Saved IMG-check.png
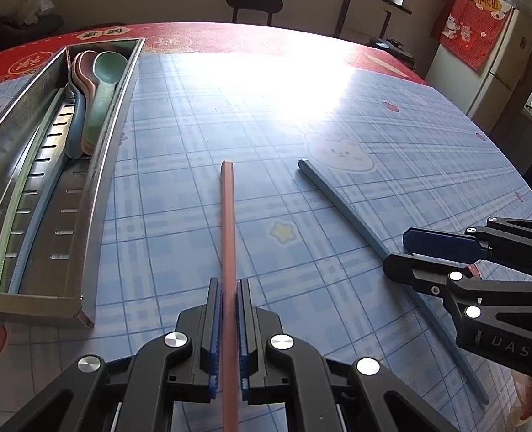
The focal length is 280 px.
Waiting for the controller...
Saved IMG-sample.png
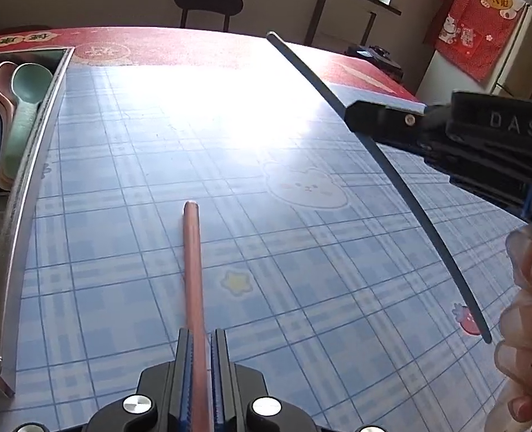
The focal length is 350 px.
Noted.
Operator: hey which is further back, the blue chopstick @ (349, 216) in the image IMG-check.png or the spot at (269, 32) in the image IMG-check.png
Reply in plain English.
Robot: The spot at (269, 32) in the image IMG-check.png, by depth.
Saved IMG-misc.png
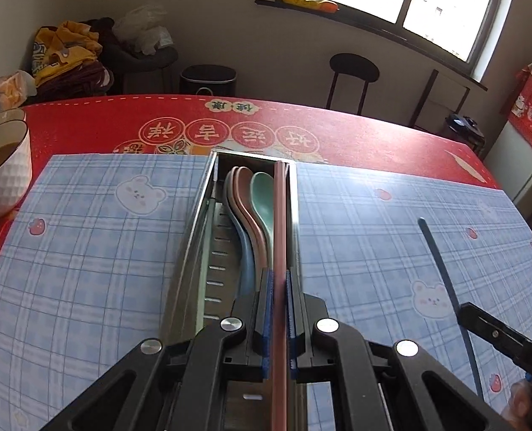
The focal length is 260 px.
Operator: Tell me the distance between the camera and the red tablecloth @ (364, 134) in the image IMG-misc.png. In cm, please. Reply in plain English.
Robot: It's 47.2 centimeters away.
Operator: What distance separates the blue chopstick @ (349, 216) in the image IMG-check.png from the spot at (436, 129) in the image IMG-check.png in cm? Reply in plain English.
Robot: It's about 29.3 centimeters.
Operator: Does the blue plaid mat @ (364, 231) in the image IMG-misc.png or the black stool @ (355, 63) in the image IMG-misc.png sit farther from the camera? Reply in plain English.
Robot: Farther: the black stool
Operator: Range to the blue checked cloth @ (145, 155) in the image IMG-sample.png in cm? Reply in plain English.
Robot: About 21.9 centimeters from the camera.
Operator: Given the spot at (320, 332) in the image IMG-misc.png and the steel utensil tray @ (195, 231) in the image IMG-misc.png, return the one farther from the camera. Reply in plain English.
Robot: The steel utensil tray @ (195, 231) in the image IMG-misc.png is deeper.
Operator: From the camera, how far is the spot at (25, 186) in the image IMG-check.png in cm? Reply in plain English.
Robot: It's about 13.4 centimeters away.
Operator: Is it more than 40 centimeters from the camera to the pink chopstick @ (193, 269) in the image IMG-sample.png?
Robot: no
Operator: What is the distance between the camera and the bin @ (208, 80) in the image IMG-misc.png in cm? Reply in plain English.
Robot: Maybe 87.2 centimeters.
